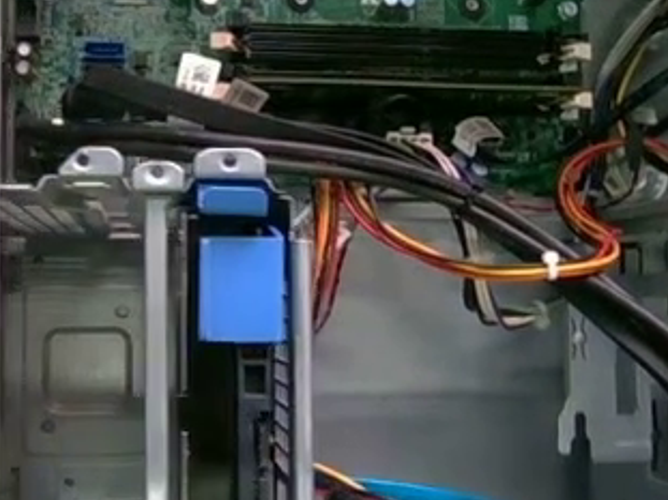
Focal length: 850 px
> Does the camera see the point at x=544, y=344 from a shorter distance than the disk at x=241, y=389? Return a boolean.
False
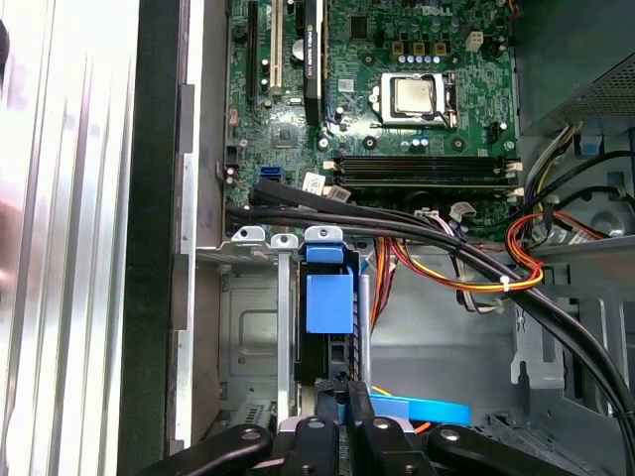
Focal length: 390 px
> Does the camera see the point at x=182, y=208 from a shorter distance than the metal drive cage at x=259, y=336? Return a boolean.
True
